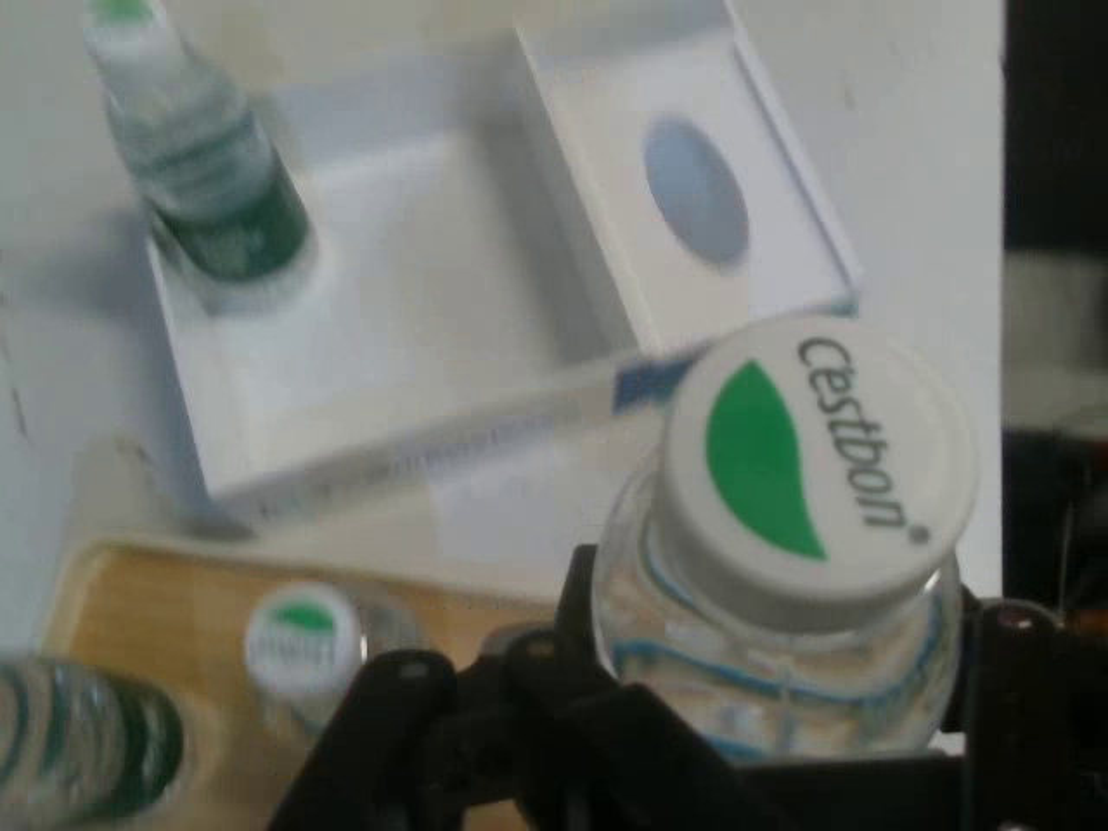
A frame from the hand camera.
Estimate the true distance between the white-and-green cap @ (305, 657) and the bottle @ (225, 208).
A) 0.14 m
B) 0.23 m

B

Quick one: depth of the bottle @ (225, 208)?
A) 0.28 m
B) 0.46 m

B

Set the gripper width for the white-and-green cap @ (305, 657): how wide is it?
A) 0.06 m
B) 0.02 m
C) 0.03 m

C

